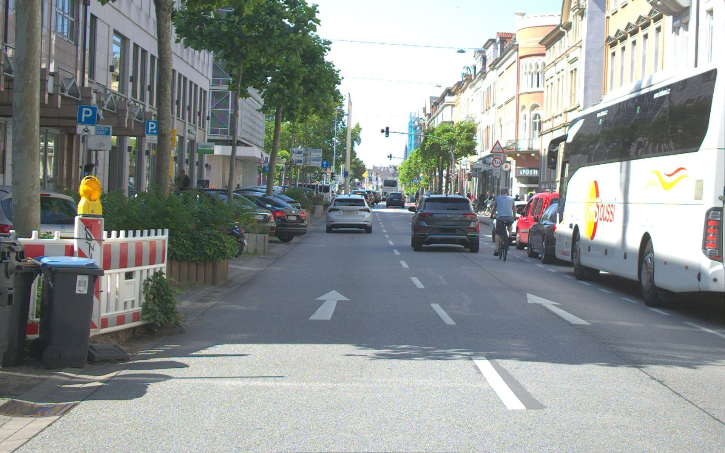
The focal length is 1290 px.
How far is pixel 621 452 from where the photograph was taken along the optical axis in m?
7.75

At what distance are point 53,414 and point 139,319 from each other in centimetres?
395

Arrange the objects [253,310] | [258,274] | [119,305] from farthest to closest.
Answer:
[258,274] > [253,310] > [119,305]

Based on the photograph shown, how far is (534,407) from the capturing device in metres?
9.44

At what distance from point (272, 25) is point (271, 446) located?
24741mm

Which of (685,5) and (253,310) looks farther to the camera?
(685,5)

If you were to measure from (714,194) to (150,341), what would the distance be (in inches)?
298

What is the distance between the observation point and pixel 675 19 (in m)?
53.5

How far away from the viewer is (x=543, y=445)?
8.01 meters

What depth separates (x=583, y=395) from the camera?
10009mm

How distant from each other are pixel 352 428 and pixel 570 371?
336cm

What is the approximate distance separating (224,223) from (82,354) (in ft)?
36.9

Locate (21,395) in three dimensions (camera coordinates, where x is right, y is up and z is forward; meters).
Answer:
(-2.52, -1.28, 9.61)

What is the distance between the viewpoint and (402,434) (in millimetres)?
8262

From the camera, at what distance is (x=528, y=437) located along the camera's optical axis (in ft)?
26.7

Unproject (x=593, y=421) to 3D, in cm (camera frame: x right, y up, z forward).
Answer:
(158, -135, 880)

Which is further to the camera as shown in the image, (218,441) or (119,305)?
(119,305)

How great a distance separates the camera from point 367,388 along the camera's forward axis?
1020 cm

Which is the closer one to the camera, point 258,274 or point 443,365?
point 443,365

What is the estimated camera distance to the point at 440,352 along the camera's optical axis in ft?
41.8

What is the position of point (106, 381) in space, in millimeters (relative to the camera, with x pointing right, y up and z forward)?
(-2091, -1309, 10677)

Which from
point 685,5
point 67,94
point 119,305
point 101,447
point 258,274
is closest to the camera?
point 101,447

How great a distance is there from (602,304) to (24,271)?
11154 mm
